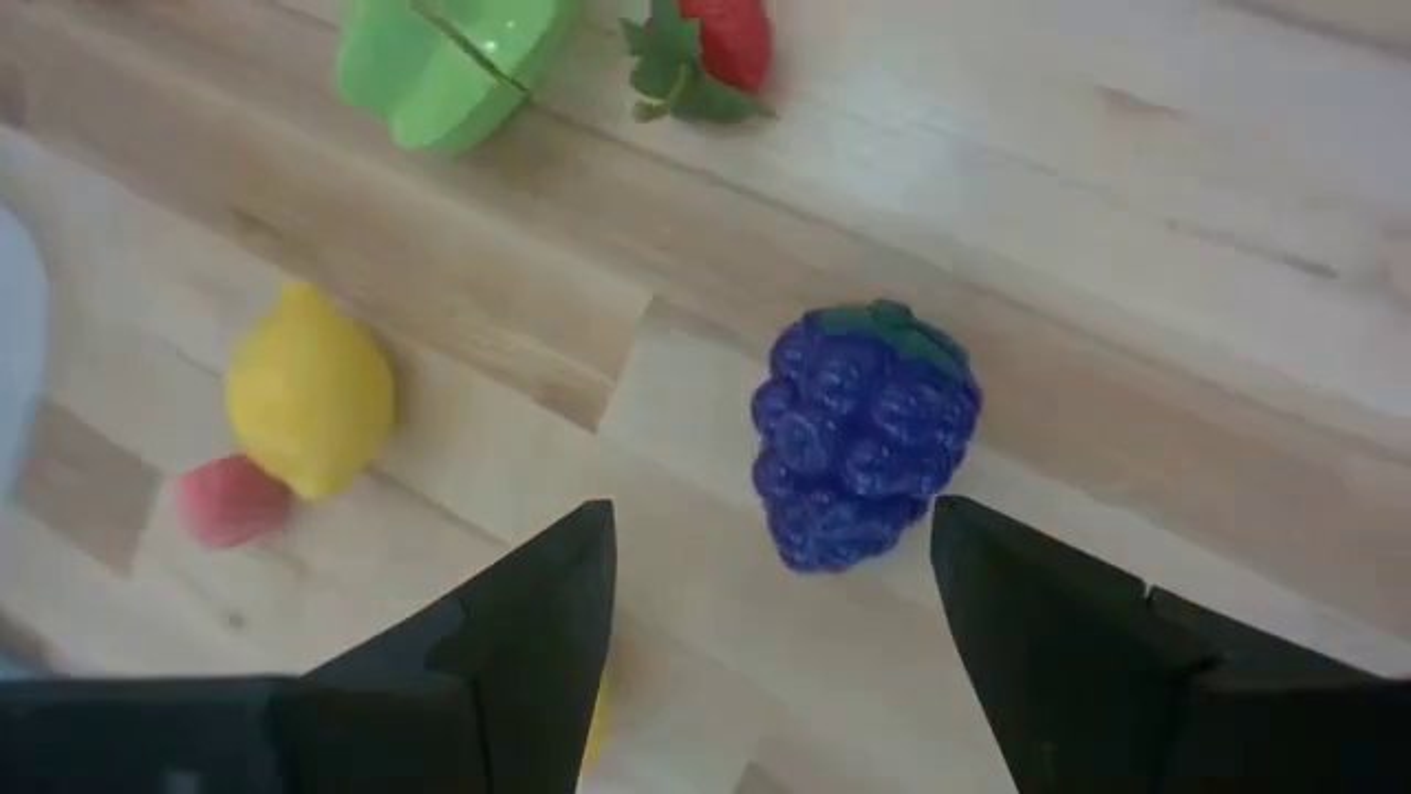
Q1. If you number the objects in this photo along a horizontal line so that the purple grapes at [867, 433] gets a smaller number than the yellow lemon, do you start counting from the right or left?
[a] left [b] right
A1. [b]

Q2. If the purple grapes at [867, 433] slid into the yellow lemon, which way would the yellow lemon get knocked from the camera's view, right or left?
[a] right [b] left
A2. [b]

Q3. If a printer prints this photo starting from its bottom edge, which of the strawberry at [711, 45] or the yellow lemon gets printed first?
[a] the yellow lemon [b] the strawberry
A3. [a]

